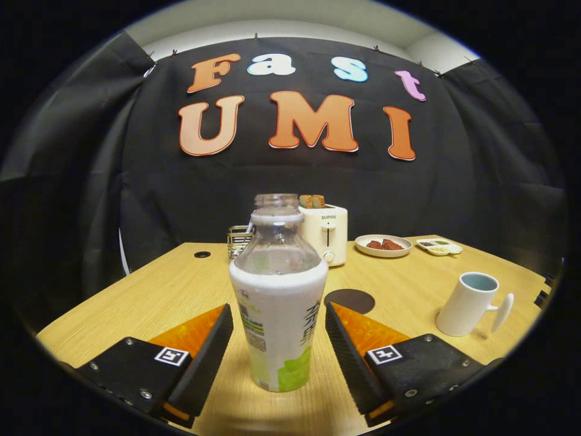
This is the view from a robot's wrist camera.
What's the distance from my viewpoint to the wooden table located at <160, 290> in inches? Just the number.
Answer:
11.2
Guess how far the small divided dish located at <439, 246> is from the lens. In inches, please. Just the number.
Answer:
19.6
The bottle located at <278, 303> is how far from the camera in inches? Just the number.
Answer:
3.8
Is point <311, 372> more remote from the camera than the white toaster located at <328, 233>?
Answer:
no
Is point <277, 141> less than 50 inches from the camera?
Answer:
yes
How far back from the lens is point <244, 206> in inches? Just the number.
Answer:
27.5
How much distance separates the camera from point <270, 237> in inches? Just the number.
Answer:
4.4
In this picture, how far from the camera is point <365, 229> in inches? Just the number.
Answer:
29.1
